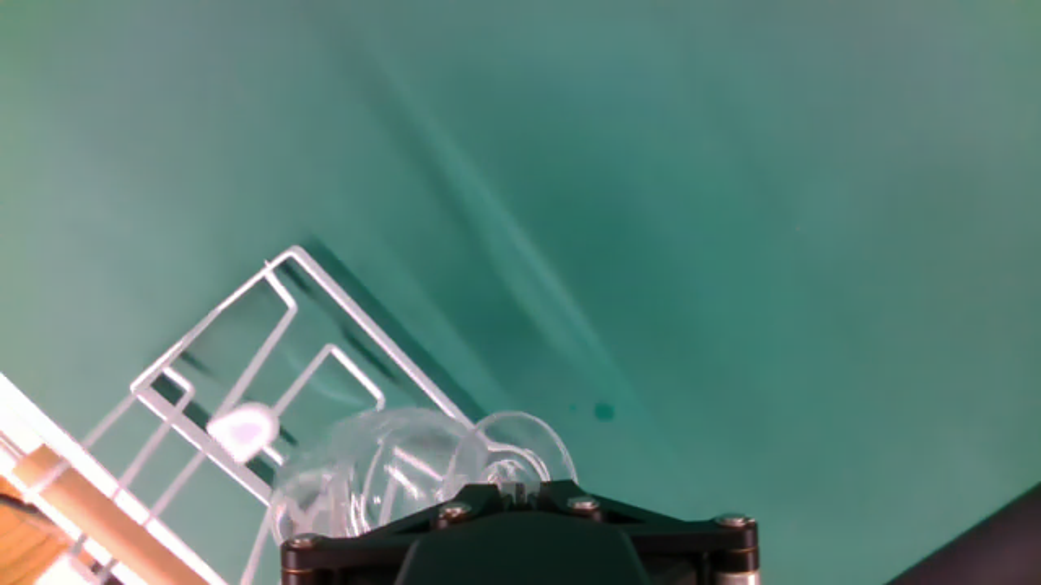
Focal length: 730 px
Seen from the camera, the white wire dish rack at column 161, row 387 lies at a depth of 452 millimeters.
